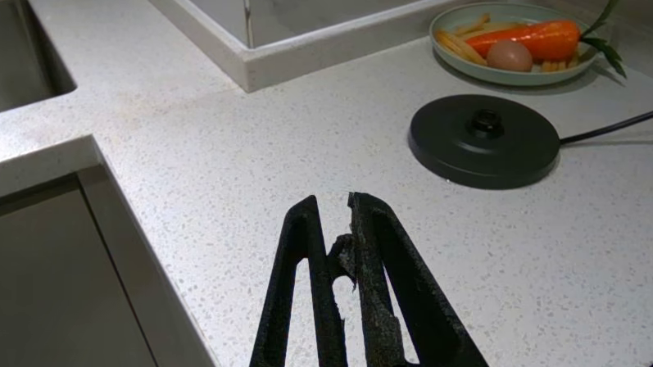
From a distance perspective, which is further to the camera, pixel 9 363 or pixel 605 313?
pixel 9 363

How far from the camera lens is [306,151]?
1.764 feet

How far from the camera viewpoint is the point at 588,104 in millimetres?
605

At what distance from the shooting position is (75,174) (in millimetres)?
595

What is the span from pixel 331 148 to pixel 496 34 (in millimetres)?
274

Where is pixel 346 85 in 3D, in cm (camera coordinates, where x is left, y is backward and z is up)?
(-2.3, -63.7, 11.4)

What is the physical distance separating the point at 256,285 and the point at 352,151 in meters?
0.19

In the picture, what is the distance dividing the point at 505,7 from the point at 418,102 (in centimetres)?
24.7

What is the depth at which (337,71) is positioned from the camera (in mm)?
665

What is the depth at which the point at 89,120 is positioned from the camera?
57.9 cm

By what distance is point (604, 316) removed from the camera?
38.4 cm

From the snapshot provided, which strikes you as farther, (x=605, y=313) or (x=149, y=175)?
(x=149, y=175)

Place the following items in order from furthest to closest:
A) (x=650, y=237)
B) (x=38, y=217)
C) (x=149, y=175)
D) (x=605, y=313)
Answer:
(x=38, y=217)
(x=149, y=175)
(x=650, y=237)
(x=605, y=313)

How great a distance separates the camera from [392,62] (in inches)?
26.93

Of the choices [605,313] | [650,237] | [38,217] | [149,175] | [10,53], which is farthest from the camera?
[10,53]

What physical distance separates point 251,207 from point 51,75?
0.65 metres

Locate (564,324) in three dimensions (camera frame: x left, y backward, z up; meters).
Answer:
(-0.171, -0.379, -0.102)

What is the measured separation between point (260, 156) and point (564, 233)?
286mm

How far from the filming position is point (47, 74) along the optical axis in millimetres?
962

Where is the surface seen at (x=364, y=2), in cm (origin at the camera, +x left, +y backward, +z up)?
(-4.4, -66.8, 22.1)

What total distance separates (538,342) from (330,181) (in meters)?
0.23

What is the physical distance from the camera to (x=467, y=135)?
0.53 meters

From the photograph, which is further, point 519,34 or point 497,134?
point 519,34
